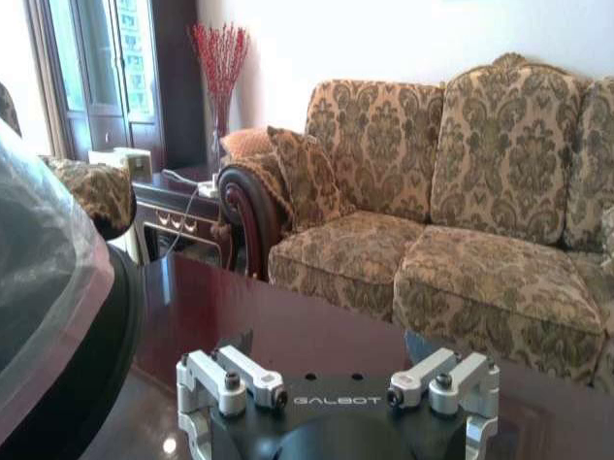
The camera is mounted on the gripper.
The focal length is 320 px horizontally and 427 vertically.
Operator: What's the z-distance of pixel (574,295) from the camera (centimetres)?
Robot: 92.1 cm.
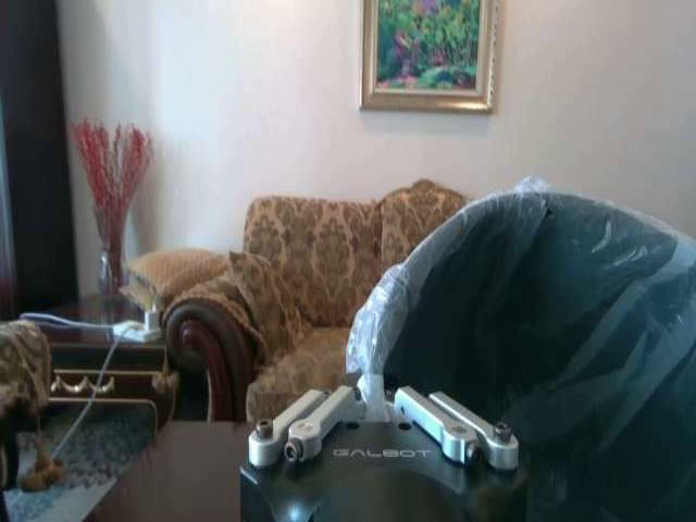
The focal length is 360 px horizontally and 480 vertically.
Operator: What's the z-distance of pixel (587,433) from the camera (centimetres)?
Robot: 26.0 cm.
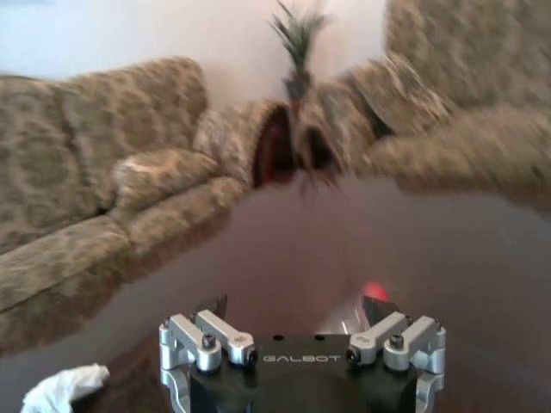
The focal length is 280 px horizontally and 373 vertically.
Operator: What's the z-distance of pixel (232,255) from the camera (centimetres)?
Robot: 57.9 cm.
